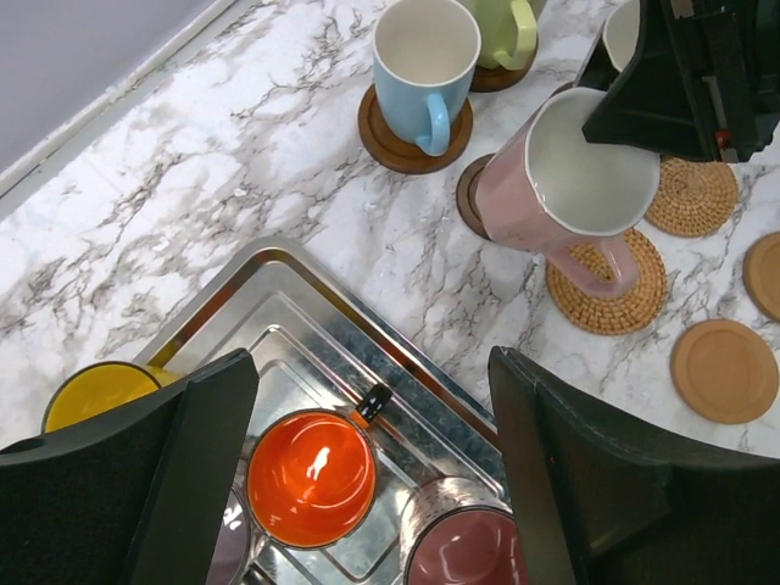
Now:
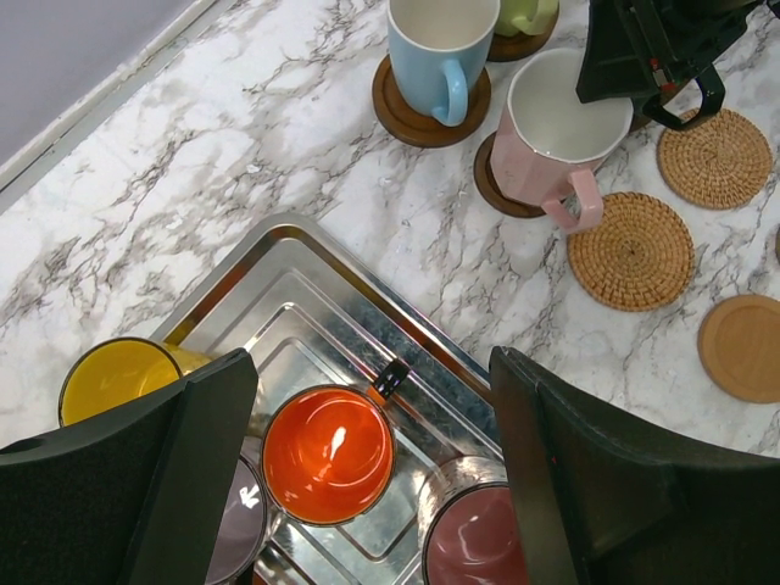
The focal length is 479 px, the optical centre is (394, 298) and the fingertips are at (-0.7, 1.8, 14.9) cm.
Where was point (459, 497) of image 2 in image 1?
[440, 520]
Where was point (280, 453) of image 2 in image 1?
[265, 476]
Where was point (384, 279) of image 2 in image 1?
[368, 302]
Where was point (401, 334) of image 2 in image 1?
[384, 356]
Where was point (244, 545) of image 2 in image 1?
[228, 568]
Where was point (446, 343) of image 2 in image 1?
[428, 365]
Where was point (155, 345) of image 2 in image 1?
[139, 368]
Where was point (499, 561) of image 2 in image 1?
[479, 581]
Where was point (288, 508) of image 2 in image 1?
[272, 532]
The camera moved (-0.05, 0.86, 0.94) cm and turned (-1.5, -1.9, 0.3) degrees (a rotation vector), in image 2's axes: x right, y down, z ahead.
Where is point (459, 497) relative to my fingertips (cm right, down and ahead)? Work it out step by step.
Match in image 1: (440, 520)
Lens distortion: small
Without the rotation = (440, 520) rotated by (1.5, 1.9, -0.3) degrees = (457, 505)
Shift in y = 505 - 497 = 8 px, too small to triangulate
Estimated depth ≈ 26.7 cm
Right of the camera = (x - centre x) · depth / focal length = (459 - 394) · 26.7 / 479 = 3.6 cm
Down from the camera = (y - centre y) · depth / focal length = (497 - 298) · 26.7 / 479 = 11.1 cm
From the fingertips = (right, down, depth) - fingertips = (3.6, 11.1, 26.7) - (-0.7, 1.8, 14.9) = (4.3, 9.3, 11.8) cm
Between the fingers? no
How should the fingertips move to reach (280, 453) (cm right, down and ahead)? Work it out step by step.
Match in image 1: (265, 476)
Lens distortion: small
Without the rotation = (265, 476) rotated by (1.5, 1.9, -0.3) degrees = (284, 461)
Shift in y = 461 - 453 = 8 px, too small to triangulate
Estimated depth ≈ 32.2 cm
Right of the camera = (x - centre x) · depth / focal length = (280 - 394) · 32.2 / 479 = -7.7 cm
Down from the camera = (y - centre y) · depth / focal length = (453 - 298) · 32.2 / 479 = 10.4 cm
From the fingertips = (right, down, depth) - fingertips = (-7.7, 10.4, 32.2) - (-0.7, 1.8, 14.9) = (-7.0, 8.6, 17.3) cm
Between the fingers? no
